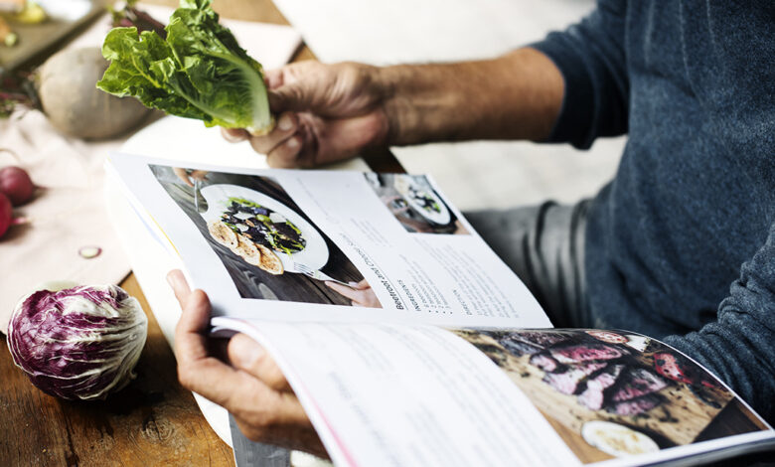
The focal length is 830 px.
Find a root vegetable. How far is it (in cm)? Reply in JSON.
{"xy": [84, 96], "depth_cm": 66.5}
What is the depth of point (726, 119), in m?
0.589
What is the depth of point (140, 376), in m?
0.507
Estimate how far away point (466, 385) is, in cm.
41.7
